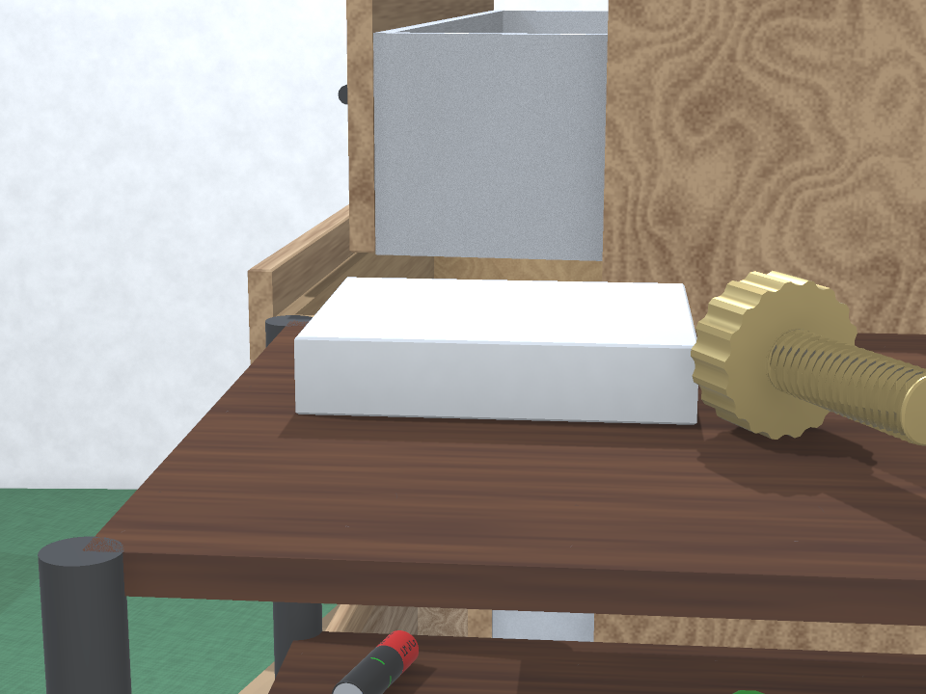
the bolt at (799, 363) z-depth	45 cm
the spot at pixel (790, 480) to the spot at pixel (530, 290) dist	16 cm
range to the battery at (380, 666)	60 cm
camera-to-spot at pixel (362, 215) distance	75 cm
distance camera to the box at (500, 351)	49 cm
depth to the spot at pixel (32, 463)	401 cm
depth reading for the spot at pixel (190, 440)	47 cm
